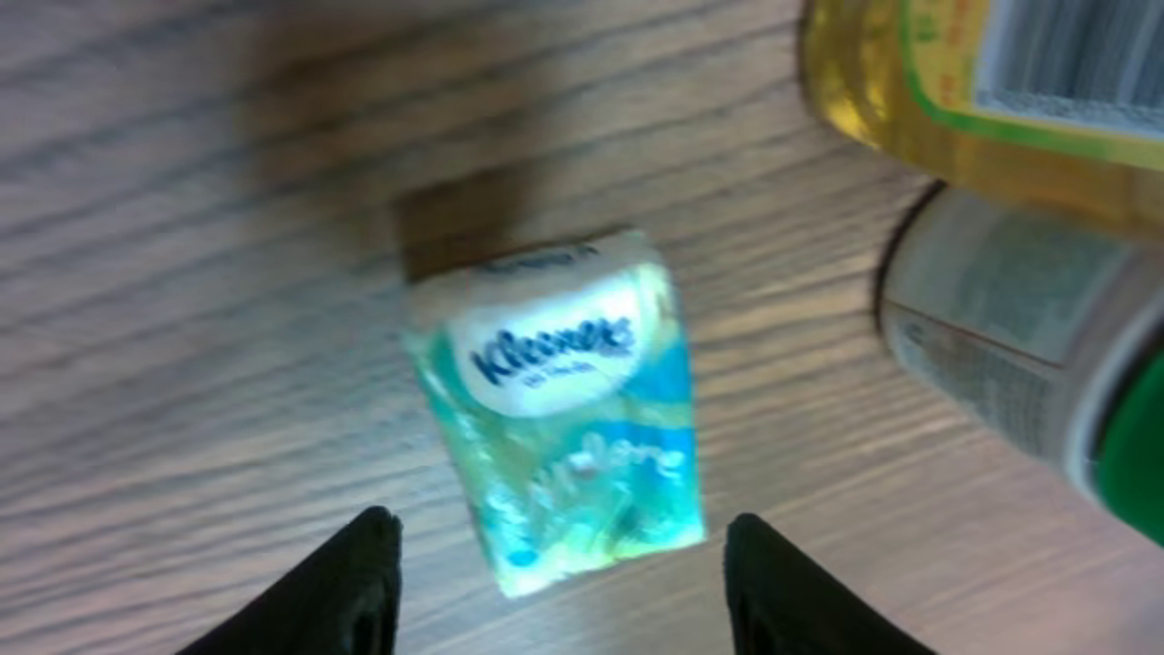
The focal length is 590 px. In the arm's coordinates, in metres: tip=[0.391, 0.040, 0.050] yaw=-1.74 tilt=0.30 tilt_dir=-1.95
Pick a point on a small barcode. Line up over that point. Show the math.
Small barcode: at (1073, 51)
Spot straight below the gripper: (541, 447)
Offset right in the image ~ 0.067 m
Offset up in the image ~ 0.070 m
Image right, in the arm's axes = (cos(yaw), sin(yaw)) = (cos(-1.74), sin(-1.74)) = (-0.168, -0.986)
Image up, in the arm's axes = (-sin(yaw), cos(yaw)) = (0.986, -0.168)
Move = offset right * image right + offset up * image up = 0.067 * (-0.168, -0.986) + 0.070 * (0.986, -0.168) = (0.058, -0.078) m
Goal = tip + move = (0.391, 0.040) + (0.058, -0.078) = (0.449, -0.038) m
Length of the move = sqrt(0.058**2 + (-0.078)**2) = 0.097 m
Lined up before moving (within 0.02 m)? 0.097 >= 0.02, so no
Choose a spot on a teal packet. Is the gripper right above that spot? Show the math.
Teal packet: at (548, 342)
Spot straight below the gripper: (541, 447)
Offset right in the image ~ 0.002 m
Offset up in the image ~ 0.022 m
Image right, in the arm's axes = (cos(yaw), sin(yaw)) = (cos(-1.74), sin(-1.74)) = (-0.168, -0.986)
Image up, in the arm's axes = (-sin(yaw), cos(yaw)) = (0.986, -0.168)
Move = offset right * image right + offset up * image up = 0.002 * (-0.168, -0.986) + 0.022 * (0.986, -0.168) = (0.021, -0.006) m
Goal = tip + move = (0.391, 0.040) + (0.021, -0.006) = (0.412, 0.034) m
Length of the move = sqrt(0.021**2 + (-0.006)**2) = 0.022 m
Lined up (within 0.02 m)? 0.022 >= 0.02, so no
